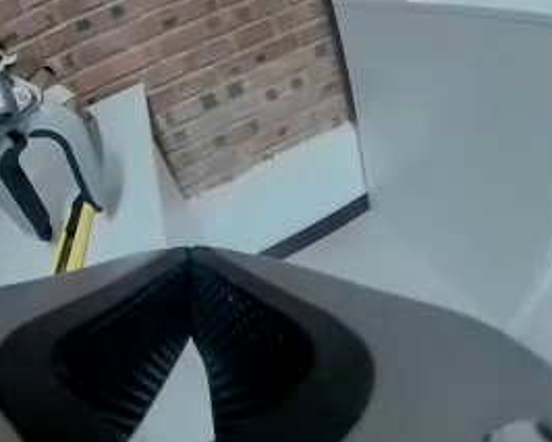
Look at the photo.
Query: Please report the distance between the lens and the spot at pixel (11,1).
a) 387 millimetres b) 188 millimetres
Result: a) 387 millimetres
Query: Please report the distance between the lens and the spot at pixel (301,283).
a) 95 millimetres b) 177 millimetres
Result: a) 95 millimetres
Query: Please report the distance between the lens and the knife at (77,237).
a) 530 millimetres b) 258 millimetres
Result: b) 258 millimetres
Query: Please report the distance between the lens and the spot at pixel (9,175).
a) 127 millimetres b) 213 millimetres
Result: b) 213 millimetres
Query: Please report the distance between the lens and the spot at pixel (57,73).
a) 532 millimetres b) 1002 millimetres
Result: a) 532 millimetres
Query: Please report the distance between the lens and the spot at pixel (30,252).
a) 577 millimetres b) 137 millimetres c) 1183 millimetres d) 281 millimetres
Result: d) 281 millimetres
